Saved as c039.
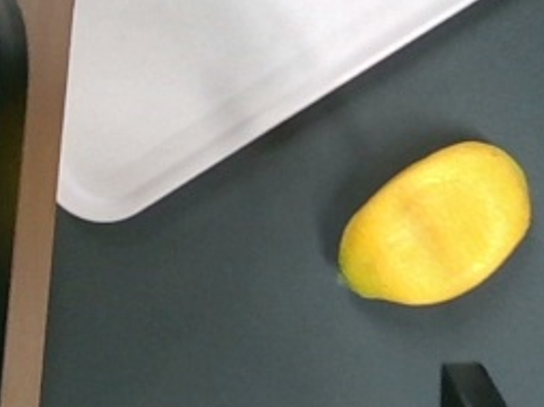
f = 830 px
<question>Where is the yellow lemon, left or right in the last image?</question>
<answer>right</answer>
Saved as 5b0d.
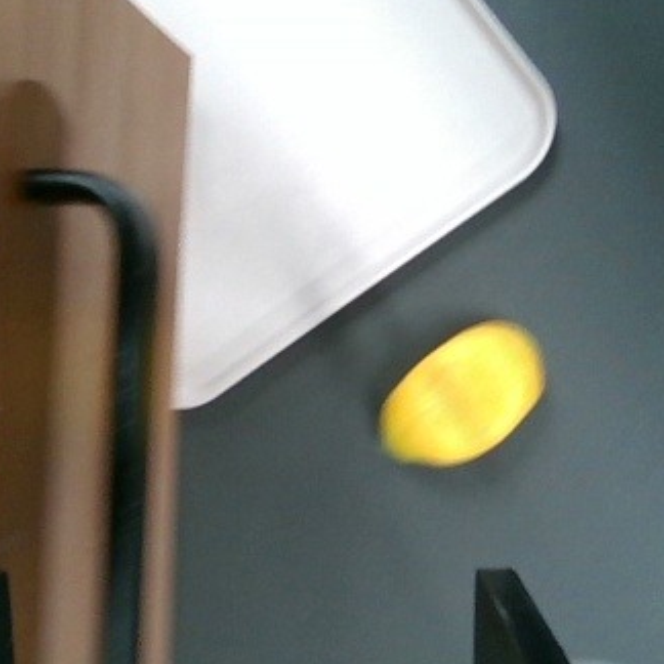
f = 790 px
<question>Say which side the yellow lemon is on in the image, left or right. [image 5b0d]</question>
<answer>right</answer>
